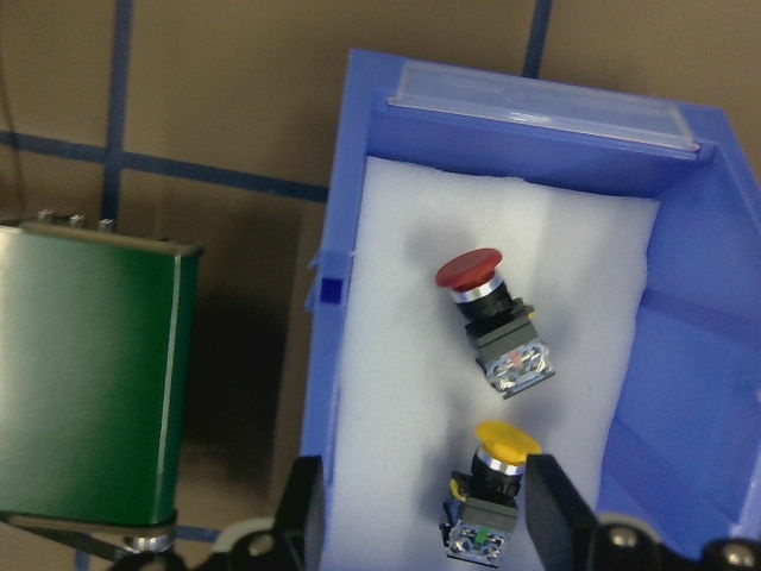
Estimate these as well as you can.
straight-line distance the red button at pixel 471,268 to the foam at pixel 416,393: 8.9 cm
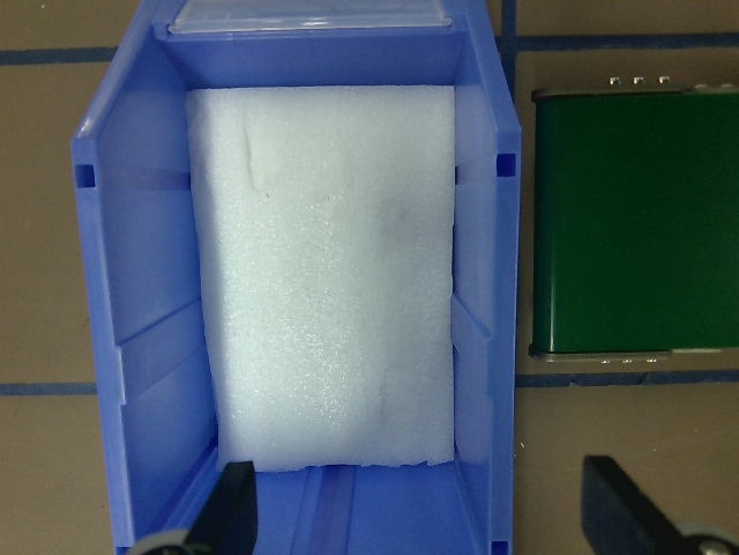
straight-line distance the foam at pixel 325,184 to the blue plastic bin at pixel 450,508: 22.0 cm
